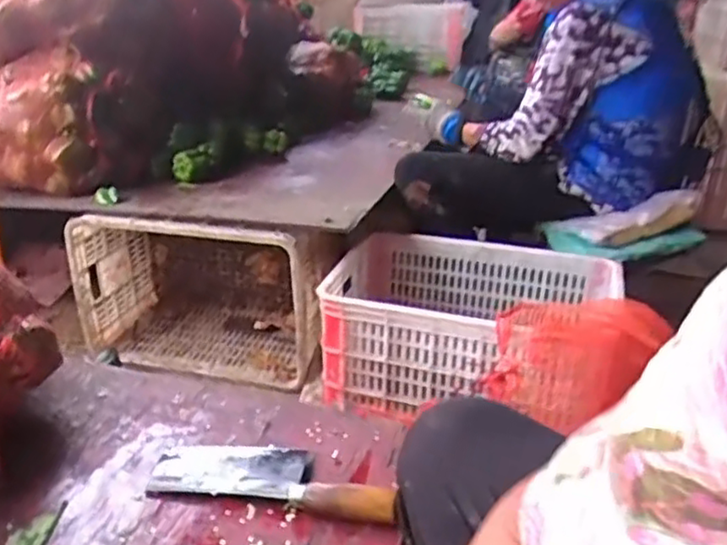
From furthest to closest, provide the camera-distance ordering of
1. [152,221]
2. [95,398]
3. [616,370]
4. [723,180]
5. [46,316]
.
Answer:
[723,180] > [46,316] > [152,221] > [616,370] > [95,398]

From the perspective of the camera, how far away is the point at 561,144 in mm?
1574

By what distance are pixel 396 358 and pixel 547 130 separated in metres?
0.69

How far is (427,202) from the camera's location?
1542mm

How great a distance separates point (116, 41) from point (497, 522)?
4.775 feet

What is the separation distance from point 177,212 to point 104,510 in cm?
81.4

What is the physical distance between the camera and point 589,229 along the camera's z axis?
1.50 metres

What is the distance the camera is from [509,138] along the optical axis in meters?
1.57

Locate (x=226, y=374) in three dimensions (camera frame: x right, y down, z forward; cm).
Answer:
(-29.4, 21.9, 142.0)

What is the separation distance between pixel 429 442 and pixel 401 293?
982 mm

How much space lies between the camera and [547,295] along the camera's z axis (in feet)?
4.75

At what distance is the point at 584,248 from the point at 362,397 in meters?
0.62

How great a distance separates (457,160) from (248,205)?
0.48 m

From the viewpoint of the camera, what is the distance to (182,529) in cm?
59.6

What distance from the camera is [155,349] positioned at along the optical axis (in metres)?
1.49

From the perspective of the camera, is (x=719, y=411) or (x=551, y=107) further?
(x=551, y=107)

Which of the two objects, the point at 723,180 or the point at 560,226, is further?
the point at 723,180

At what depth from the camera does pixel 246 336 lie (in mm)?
1529

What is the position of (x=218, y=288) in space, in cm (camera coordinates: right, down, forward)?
(-35.5, 3.9, 162.4)

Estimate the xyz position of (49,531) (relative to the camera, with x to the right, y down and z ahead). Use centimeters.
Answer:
(-28.4, 23.5, 58.7)

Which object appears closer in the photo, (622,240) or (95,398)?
(95,398)

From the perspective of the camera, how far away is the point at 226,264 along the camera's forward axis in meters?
1.61

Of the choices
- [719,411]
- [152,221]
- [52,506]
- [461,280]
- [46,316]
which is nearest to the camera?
[719,411]
